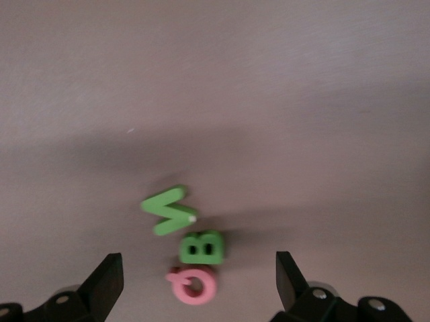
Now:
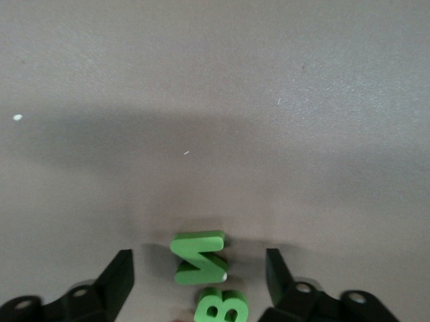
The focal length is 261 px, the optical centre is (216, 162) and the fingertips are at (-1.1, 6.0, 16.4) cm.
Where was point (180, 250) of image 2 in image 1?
[149, 207]
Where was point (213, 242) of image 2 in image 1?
[174, 194]
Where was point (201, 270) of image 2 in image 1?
[173, 219]
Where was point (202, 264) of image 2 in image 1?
[172, 214]
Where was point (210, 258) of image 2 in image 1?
[176, 208]
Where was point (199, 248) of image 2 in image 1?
[164, 202]
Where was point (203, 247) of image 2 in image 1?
[167, 199]
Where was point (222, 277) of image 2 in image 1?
[189, 219]
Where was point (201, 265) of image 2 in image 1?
[171, 215]
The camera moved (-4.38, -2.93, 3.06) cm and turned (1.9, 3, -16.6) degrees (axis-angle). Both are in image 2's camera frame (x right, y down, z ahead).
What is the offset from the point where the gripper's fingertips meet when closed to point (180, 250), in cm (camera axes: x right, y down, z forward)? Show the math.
In image 1: (149, 207)
Lens distortion: small
With the camera's turn undone = (149, 207) rotated by (-1.9, -3, 16.6) degrees = (122, 193)
Shift in x = 122 - 180 = -58 px
Pixels from centre = 122 - 216 = -94 px
Depth = (focal length × move right - pixels from centre × move ahead) / shift = (261 × (-4.38) - (-94) × 3.06) / (-58) = (-1143.18 - (-287.64)) / (-58) = -855.54 / (-58) = 14.8 cm
Right of the camera = (x - centre x) × depth / focal length = (180 - 216) × 14.8 / 261 = -2.0 cm
Down from the camera = (y - centre y) × depth / focal length = (250 - 162) × 14.8 / 261 = 5.0 cm
Offset = (right, down, depth) - fingertips = (-2.0, 5.0, 14.8) - (-1.1, 6.0, 16.4) = (-0.9, -1.0, -1.6) cm
Between the fingers? maybe
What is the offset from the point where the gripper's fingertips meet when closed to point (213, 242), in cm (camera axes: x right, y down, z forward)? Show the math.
In image 1: (174, 194)
Lens distortion: small
With the camera's turn undone = (174, 194) rotated by (-1.9, -3, 16.6) degrees = (151, 188)
Shift in x = 151 - 213 = -62 px
Pixels from centre = 151 - 216 = -65 px
Depth = (focal length × move right - pixels from centre × move ahead) / shift = (261 × (-4.38) - (-65) × 3.06) / (-62) = (-1143.18 - (-198.9)) / (-62) = -944.28 / (-62) = 15.2 cm
Right of the camera = (x - centre x) × depth / focal length = (213 - 216) × 15.2 / 261 = -0.2 cm
Down from the camera = (y - centre y) × depth / focal length = (242 - 162) × 15.2 / 261 = 4.7 cm
Offset = (right, down, depth) - fingertips = (-0.2, 4.7, 15.2) - (-1.1, 6.0, 16.4) = (0.9, -1.3, -1.2) cm
Between the fingers? maybe
